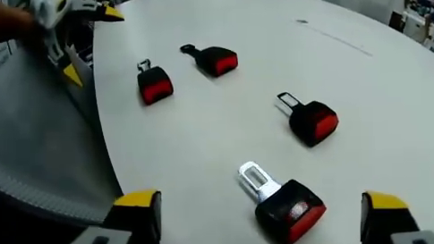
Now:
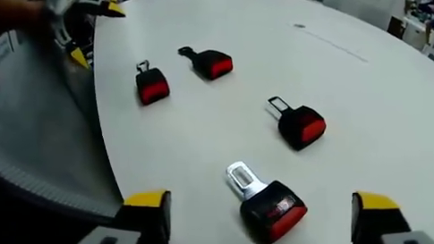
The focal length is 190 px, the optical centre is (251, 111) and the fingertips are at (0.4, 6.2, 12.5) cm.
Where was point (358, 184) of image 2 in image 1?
[369, 182]
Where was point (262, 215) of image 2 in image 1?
[280, 217]
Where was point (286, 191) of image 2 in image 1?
[304, 190]
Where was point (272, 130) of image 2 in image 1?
[283, 126]
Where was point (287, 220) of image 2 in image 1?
[306, 220]
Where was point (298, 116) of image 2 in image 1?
[309, 112]
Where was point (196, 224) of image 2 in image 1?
[207, 229]
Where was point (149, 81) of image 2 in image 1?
[152, 80]
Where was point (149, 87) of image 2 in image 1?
[152, 86]
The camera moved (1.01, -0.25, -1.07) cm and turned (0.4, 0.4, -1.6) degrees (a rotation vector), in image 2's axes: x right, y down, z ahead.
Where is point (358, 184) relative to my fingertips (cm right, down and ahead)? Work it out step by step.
Same point in image 1: (369, 182)
Lens distortion: too large to triangulate
Depth by eye ≈ 18.9 cm
Right of the camera ≈ 12.8 cm
Down from the camera ≈ 8.8 cm
Offset = (right, down, depth) − fingertips = (12.8, 8.8, 18.9) − (0.4, 6.2, 12.5) = (12.4, 2.6, 6.4) cm
Between the fingers? no
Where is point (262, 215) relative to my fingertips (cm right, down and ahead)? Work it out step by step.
Same point in image 1: (280, 217)
Lens distortion: too large to triangulate
Depth by eye ≈ 14.2 cm
Right of the camera ≈ 0.9 cm
Down from the camera ≈ 8.7 cm
Offset = (right, down, depth) − fingertips = (0.9, 8.7, 14.2) − (0.4, 6.2, 12.5) = (0.5, 2.5, 1.7) cm
Between the fingers? no
